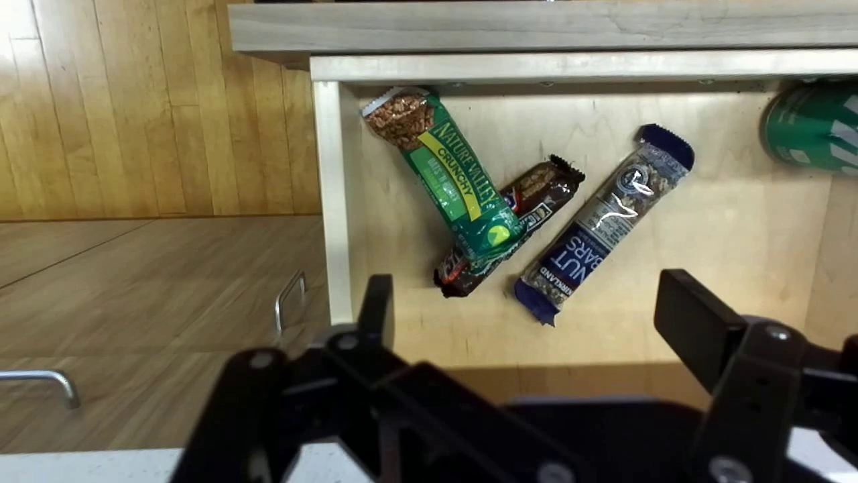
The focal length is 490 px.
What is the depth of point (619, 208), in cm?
34.9
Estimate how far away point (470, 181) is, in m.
0.306
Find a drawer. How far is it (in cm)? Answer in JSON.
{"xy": [740, 229], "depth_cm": 37.2}
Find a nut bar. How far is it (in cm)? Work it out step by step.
Location: (653, 168)
Opposite edges: (531, 313), (676, 136)
Span in the image = √((676 − 531)² + (313 − 136)²) = 229 px
Actual span ≈ 16.1 cm
Depth = focal length × actual span / span in the image = 490 × 16.1 / 229 = 34.4 cm
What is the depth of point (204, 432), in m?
0.088
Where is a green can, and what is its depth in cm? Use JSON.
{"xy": [808, 128], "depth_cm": 30.8}
